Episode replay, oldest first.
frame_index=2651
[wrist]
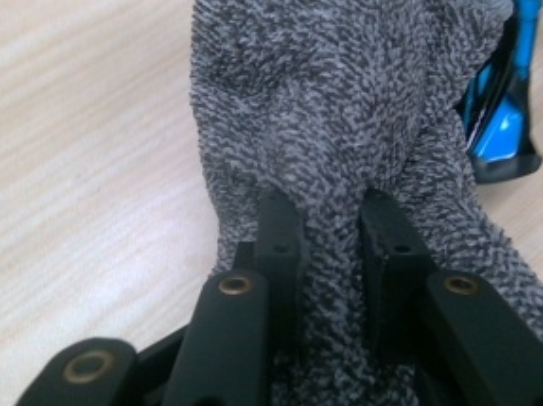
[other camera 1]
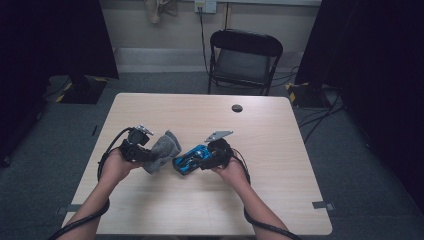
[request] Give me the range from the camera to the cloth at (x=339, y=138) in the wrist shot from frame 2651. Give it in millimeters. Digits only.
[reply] 83
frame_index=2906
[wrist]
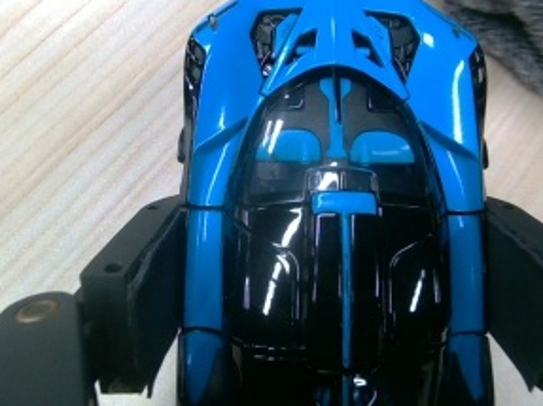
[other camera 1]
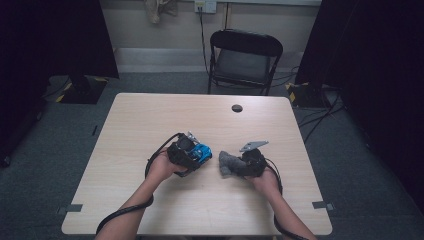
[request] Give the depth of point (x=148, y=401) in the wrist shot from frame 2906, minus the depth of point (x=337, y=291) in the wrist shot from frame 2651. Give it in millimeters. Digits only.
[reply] 35
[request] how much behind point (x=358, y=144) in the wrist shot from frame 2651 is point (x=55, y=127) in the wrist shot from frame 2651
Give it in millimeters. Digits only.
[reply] 109
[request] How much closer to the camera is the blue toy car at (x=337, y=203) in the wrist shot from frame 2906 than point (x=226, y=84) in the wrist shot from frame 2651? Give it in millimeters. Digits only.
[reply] 27
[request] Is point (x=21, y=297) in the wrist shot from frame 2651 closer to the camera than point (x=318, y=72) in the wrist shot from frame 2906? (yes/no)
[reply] no
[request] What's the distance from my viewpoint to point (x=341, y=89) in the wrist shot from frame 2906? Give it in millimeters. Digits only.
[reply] 78
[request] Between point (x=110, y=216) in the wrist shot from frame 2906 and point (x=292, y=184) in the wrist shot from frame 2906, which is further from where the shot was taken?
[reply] point (x=110, y=216) in the wrist shot from frame 2906
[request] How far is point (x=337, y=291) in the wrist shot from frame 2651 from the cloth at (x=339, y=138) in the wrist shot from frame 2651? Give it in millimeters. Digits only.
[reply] 30
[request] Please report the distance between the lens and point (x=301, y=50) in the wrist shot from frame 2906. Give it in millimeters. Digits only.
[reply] 80
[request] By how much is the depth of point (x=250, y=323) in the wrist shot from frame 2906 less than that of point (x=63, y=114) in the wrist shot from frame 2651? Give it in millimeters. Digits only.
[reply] 120
